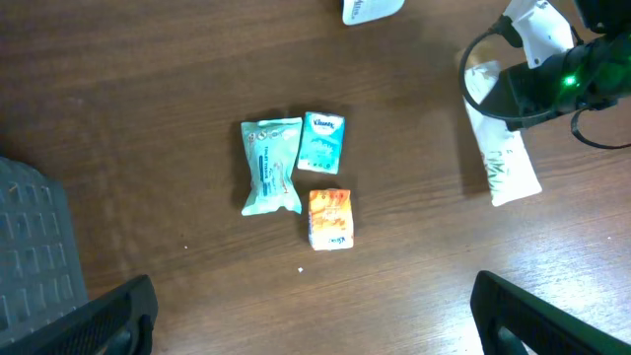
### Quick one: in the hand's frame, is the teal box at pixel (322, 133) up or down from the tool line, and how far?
The TCP, moving up or down in the gripper's frame to center on the teal box at pixel (322, 133), needs to go 5.7 cm down.

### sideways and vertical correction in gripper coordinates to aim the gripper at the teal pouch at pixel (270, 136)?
Go 5.7 cm to the left and 5.5 cm down.

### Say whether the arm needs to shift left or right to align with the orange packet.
Right, I think.

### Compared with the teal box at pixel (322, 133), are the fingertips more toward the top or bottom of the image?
The fingertips are nearer the bottom of the image than the teal box at pixel (322, 133).

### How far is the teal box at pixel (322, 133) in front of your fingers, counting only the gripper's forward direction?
Close to 32.3 cm.

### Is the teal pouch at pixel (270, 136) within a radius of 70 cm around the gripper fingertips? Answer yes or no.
Yes.

